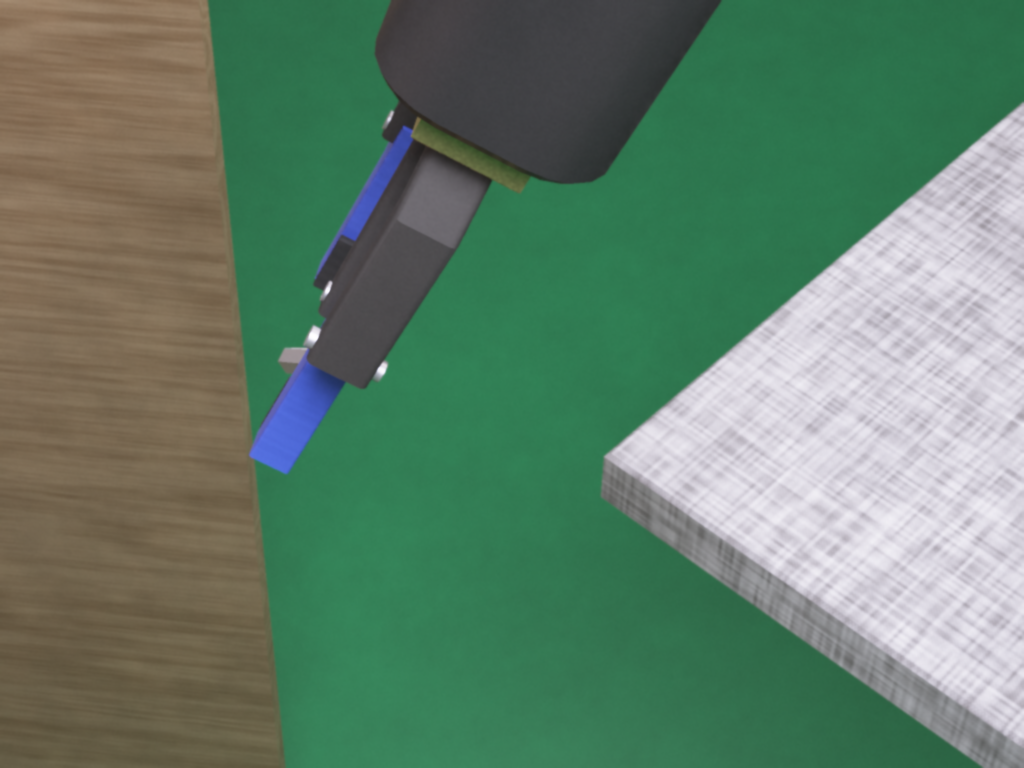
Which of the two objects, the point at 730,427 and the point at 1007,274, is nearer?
the point at 730,427

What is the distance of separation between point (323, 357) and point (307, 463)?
4.504 ft

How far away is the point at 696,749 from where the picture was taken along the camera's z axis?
1.614 m

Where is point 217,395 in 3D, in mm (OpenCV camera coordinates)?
(-148, 6, 1101)

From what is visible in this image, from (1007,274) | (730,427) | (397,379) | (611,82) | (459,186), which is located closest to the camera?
(611,82)

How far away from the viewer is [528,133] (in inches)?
15.00

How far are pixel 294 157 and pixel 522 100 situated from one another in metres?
1.682

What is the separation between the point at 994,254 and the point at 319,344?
2.017 ft

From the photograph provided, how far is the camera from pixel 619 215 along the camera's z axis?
6.548ft

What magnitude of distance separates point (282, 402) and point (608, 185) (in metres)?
1.585

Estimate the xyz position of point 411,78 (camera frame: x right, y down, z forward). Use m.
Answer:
(-0.017, -0.053, 0.380)

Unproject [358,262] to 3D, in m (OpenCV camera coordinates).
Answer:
(-0.030, -0.024, 0.431)

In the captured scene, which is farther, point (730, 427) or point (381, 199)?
point (730, 427)

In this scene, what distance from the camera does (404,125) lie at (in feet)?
1.595

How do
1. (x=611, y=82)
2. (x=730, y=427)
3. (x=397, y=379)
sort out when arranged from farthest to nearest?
(x=397, y=379)
(x=730, y=427)
(x=611, y=82)

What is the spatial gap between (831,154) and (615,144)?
1.703 m

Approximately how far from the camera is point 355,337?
0.421 metres

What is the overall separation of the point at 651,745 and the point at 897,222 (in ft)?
2.333

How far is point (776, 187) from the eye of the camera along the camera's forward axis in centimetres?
202.6

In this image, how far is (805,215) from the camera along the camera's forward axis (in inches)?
78.78

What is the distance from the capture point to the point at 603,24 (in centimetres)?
36.5

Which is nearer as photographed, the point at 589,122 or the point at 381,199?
the point at 589,122

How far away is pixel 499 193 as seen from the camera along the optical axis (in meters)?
2.012
